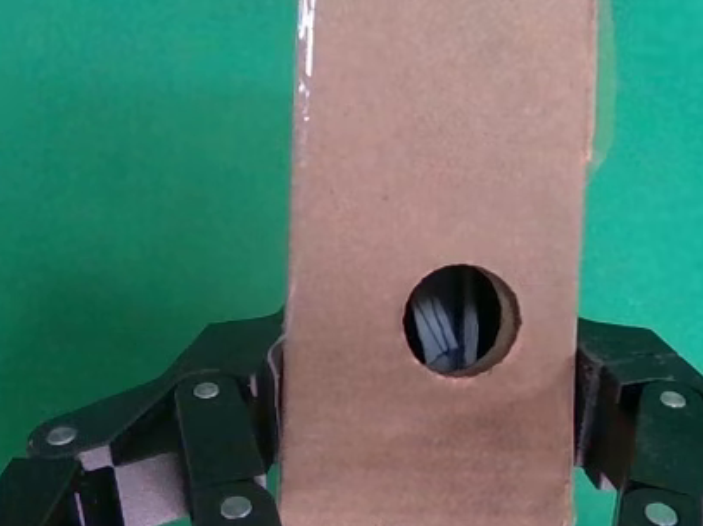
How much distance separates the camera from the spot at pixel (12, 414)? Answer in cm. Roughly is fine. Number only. 36
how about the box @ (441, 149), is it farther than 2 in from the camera yes
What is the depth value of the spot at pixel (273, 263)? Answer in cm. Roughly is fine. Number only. 36
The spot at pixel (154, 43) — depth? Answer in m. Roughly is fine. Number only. 0.36
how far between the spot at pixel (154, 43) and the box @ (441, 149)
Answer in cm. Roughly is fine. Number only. 27
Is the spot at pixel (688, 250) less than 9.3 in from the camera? no
